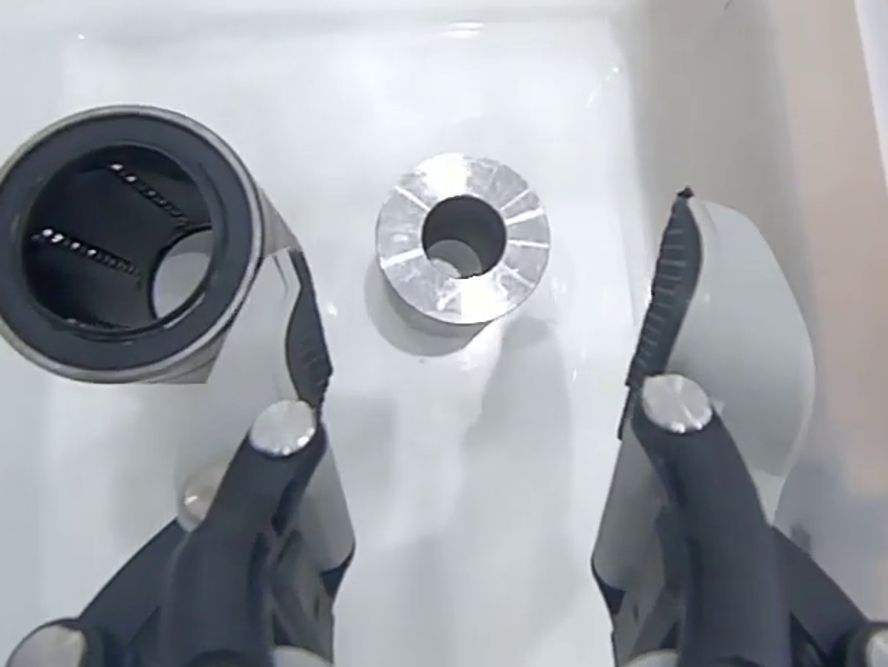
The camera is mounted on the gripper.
Relative to the short metal cylinder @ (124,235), is the small silver bushing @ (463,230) on the left or the right in the image?
right

With an aperture of 5 cm, is the gripper too narrow for the small silver bushing?
no

